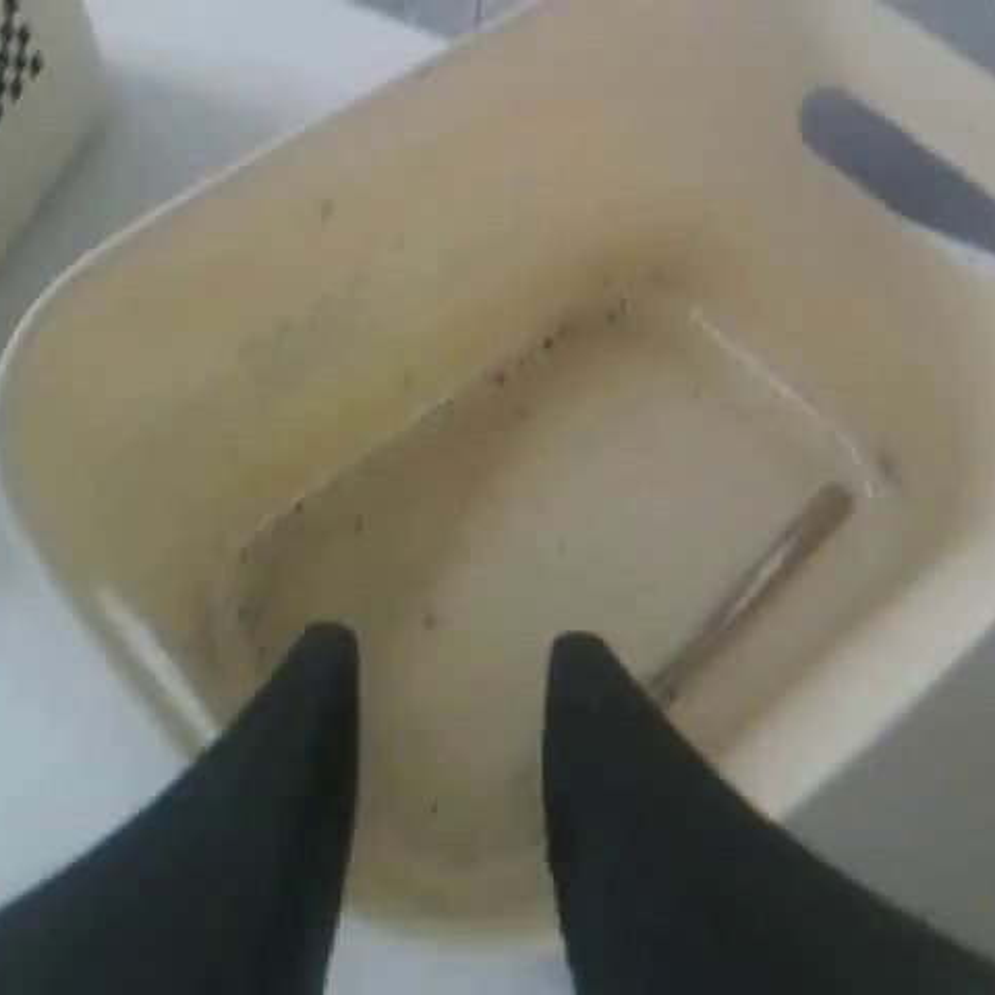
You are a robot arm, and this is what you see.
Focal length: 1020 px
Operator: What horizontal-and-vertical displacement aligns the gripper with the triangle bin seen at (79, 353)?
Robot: 88 millimetres left; 11 millimetres up
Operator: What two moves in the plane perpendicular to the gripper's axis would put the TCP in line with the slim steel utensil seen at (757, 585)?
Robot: 100 millimetres right; 88 millimetres down
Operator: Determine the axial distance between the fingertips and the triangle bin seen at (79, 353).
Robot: 131 millimetres
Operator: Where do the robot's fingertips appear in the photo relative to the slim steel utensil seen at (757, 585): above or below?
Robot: below
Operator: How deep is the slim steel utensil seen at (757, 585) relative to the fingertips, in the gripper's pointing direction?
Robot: 204 millimetres
